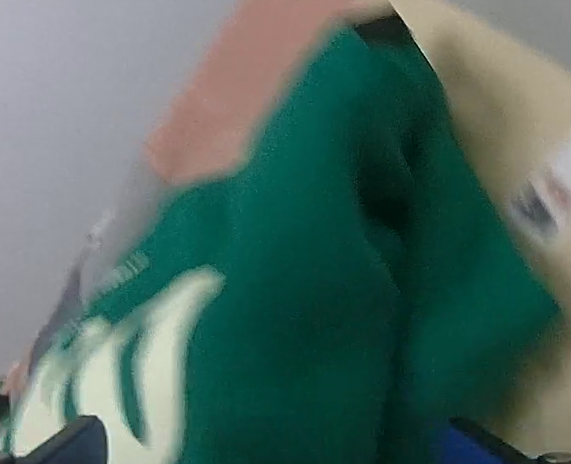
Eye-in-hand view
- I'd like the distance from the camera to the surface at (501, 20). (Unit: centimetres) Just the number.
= 27.0
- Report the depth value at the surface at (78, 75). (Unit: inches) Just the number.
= 59.2
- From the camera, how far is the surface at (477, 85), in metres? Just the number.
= 0.267
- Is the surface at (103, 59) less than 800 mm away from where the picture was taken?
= no
